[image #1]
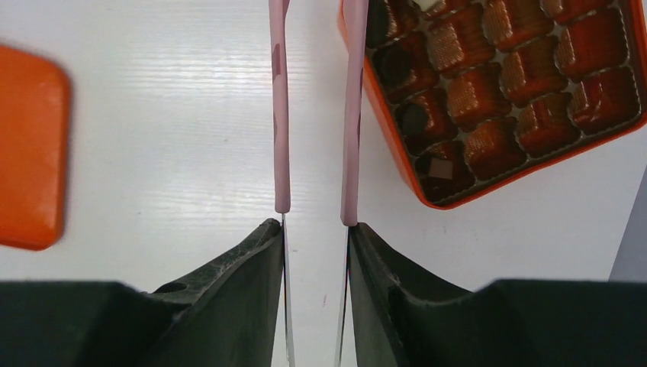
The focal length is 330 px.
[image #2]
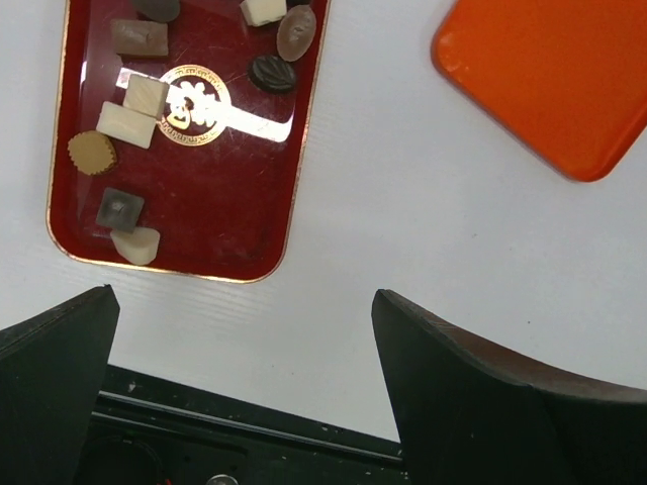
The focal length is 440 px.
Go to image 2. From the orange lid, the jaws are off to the left as seen in the photo.
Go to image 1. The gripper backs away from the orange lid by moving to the right.
